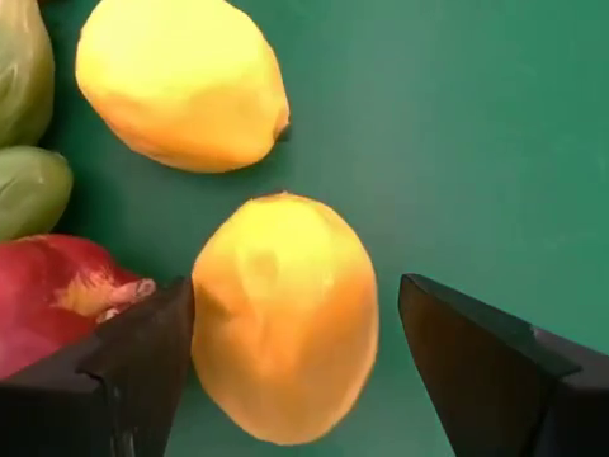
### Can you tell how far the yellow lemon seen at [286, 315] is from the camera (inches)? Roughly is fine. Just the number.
4

